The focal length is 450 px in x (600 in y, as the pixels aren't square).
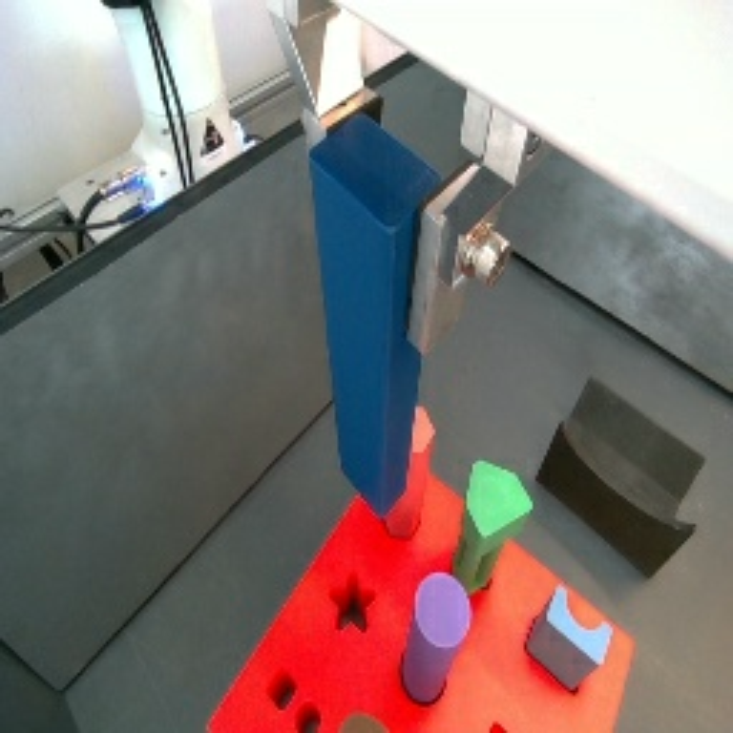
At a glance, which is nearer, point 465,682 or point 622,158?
point 622,158

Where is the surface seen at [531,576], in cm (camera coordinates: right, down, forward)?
(14.3, 12.9, 36.9)

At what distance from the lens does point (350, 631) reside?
0.350 meters

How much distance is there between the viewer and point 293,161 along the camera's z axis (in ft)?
1.610

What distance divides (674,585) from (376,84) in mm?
534

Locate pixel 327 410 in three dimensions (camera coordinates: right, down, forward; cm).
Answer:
(-3.4, 3.5, 51.5)

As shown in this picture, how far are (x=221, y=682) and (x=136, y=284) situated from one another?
10.71 inches

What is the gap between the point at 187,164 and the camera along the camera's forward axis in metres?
0.576

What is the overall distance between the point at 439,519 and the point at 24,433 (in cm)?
34.8

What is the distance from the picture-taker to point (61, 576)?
1.212 feet

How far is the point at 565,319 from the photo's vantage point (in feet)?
1.924

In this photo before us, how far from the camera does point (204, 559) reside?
0.429m

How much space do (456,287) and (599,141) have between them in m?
0.070

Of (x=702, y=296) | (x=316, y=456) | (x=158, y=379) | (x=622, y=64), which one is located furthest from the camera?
(x=702, y=296)

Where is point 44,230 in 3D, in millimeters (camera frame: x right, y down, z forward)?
(-464, -155, 657)

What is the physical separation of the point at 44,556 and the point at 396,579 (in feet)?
0.949

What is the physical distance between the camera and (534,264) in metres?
0.627

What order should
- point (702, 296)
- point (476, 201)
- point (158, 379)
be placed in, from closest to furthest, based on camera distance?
1. point (476, 201)
2. point (158, 379)
3. point (702, 296)

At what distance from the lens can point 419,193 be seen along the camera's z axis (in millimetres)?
122

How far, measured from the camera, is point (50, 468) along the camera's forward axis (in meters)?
0.367

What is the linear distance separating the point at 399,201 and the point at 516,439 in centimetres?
41.9

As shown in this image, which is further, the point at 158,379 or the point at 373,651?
the point at 158,379
